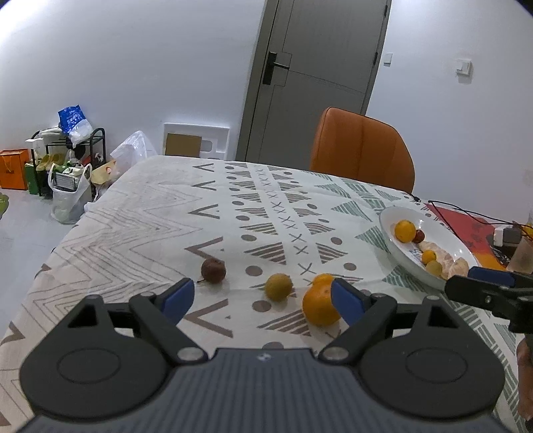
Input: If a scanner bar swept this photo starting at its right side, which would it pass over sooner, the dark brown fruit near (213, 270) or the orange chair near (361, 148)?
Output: The orange chair.
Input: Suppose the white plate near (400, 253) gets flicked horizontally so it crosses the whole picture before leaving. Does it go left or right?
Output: Left.
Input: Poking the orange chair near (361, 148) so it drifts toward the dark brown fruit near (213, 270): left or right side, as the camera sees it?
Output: Right.
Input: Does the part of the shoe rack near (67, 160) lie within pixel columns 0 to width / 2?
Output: Yes.
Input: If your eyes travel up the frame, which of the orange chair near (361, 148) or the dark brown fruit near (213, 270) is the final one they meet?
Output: The orange chair.
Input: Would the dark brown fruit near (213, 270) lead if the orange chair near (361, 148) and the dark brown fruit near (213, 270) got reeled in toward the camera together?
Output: Yes.
